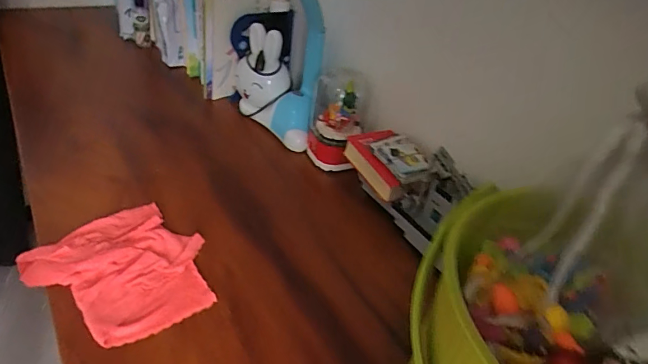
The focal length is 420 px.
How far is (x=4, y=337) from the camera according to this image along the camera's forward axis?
130.6 cm

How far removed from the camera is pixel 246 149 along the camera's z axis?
2.827ft

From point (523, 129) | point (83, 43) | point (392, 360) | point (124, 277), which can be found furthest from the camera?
point (83, 43)

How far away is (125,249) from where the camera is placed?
56.7cm

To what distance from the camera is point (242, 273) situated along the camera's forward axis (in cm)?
57.8

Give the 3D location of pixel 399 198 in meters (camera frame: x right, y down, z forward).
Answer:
(0.114, 0.025, 0.632)

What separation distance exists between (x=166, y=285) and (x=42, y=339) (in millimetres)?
1115

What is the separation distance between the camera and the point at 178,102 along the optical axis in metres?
1.069

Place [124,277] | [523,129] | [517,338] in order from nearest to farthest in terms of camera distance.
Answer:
[517,338] < [124,277] < [523,129]

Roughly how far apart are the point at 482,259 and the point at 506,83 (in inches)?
21.01

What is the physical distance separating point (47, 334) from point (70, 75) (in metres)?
0.817

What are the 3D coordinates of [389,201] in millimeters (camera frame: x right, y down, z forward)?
(100, 30, 646)

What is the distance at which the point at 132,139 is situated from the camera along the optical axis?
929 mm

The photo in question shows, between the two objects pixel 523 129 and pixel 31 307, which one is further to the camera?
pixel 31 307

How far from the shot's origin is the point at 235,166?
83.9 cm

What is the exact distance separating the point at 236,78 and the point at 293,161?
0.229m

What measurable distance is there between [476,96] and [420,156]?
0.760 feet

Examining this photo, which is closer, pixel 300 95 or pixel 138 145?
pixel 300 95

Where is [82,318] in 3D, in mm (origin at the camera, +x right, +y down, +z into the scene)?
(-279, 159, 488)

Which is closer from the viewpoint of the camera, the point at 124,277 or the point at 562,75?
the point at 124,277

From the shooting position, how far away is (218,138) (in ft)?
2.931

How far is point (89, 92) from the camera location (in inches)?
45.15

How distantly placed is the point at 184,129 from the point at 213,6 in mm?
267
